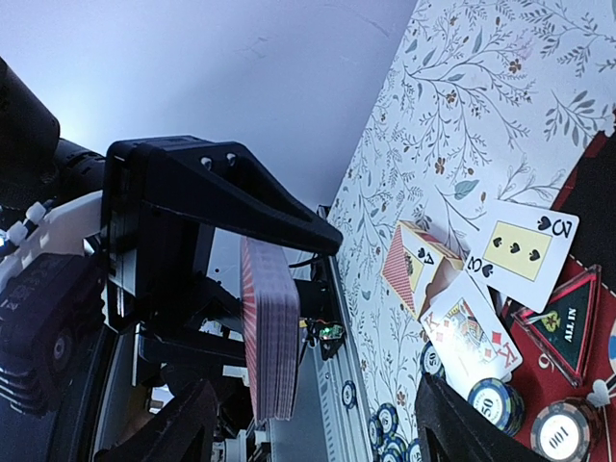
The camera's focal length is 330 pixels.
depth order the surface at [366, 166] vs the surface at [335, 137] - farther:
The surface at [335, 137]
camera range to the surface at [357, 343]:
41.2 cm
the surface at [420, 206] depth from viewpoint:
33.3 cm
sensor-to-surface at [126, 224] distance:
12.2 cm
